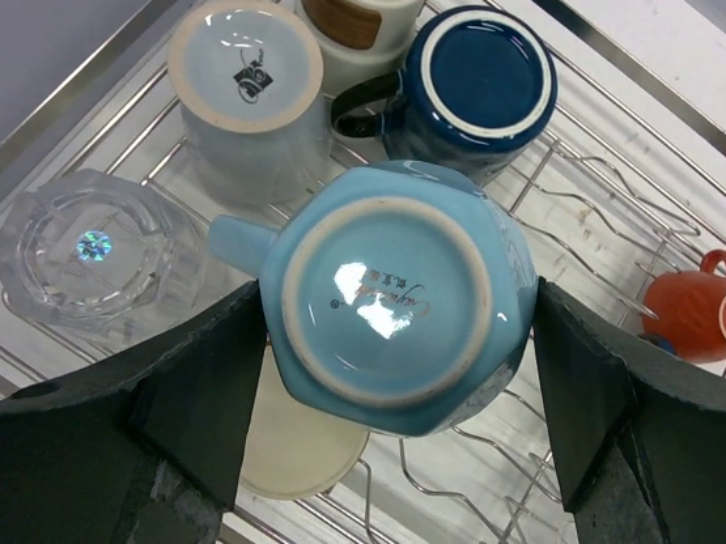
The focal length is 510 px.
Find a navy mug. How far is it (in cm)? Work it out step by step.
Pixel: (475, 73)
Edges: (409, 50), (506, 165)
Apparent size = √((506 - 409)² + (165 - 50)²) = 150 px
Real size ≈ 7.8 cm
Distance from the camera = focal length · real size / apparent size = 510 · 7.8 / 150 = 26.5 cm
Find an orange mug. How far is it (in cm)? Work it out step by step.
Pixel: (707, 307)
Edges: (681, 272), (725, 360)
Apparent size = √((725 - 681)² + (360 - 272)²) = 98 px
Real size ≈ 6.1 cm
Distance from the camera = focal length · real size / apparent size = 510 · 6.1 / 98 = 31.7 cm
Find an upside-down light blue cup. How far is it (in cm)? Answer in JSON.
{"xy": [394, 302], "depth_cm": 11.8}
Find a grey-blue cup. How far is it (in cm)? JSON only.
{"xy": [249, 73], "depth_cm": 22.8}
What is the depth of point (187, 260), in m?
0.237
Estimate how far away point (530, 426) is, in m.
0.349
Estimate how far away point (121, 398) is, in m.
0.074
